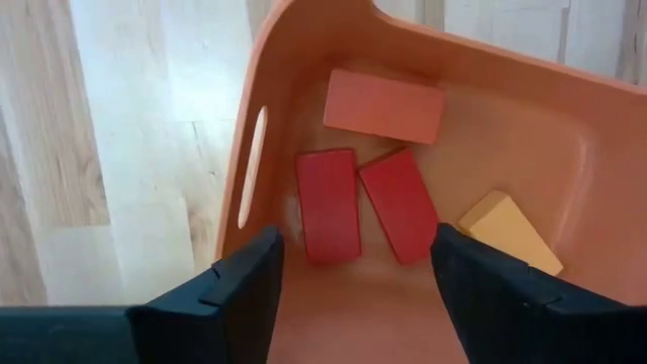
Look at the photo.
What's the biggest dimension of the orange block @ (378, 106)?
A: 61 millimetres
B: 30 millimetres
A
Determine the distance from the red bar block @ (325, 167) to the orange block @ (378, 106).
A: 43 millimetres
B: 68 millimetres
A
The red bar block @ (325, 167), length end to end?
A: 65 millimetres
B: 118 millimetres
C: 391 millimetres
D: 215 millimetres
A
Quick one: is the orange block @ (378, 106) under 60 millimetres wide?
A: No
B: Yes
B
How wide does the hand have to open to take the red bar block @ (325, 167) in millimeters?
31 millimetres
